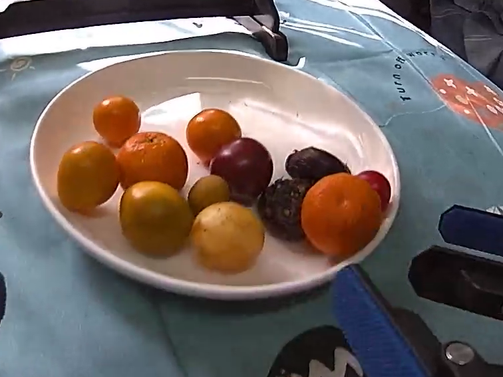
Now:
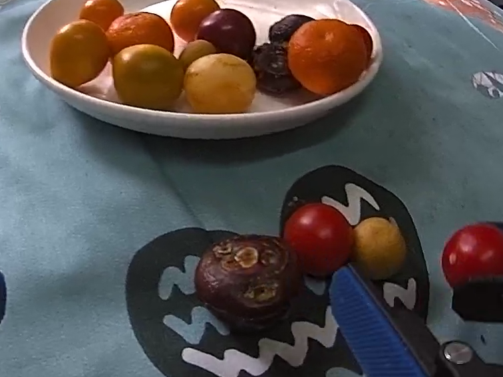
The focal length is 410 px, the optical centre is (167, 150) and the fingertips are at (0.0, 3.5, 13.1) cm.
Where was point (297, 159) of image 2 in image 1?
[293, 317]
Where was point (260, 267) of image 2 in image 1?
out of view
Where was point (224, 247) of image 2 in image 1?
out of view
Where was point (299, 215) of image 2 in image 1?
out of view
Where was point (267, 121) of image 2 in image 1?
[267, 292]
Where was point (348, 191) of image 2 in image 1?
[336, 356]
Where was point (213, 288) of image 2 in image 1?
out of view
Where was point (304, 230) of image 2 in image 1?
out of view
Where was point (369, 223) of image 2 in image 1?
out of view
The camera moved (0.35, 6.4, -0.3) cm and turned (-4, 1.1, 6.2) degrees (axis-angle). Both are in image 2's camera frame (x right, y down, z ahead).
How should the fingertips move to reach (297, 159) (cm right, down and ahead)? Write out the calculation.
Same point in image 1: (293, 317)
Lens distortion: too large to triangulate
Depth by eye ≈ 21.4 cm
Right of the camera ≈ 7.0 cm
Down from the camera ≈ 0.5 cm
Offset = (right, down, depth) − fingertips = (7.0, 0.5, 21.4) − (0.0, 3.5, 13.1) = (7.0, -3.0, 8.3) cm
Between the fingers? no
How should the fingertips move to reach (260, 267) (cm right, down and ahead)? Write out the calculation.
Same point in image 1: out of view, so can't triangulate
Depth by eye ≈ 14.7 cm
Right of the camera ≈ 3.5 cm
Down from the camera ≈ 4.4 cm
Offset = (right, down, depth) − fingertips = (3.5, 4.4, 14.7) − (0.0, 3.5, 13.1) = (3.5, 0.9, 1.6) cm
Between the fingers? maybe
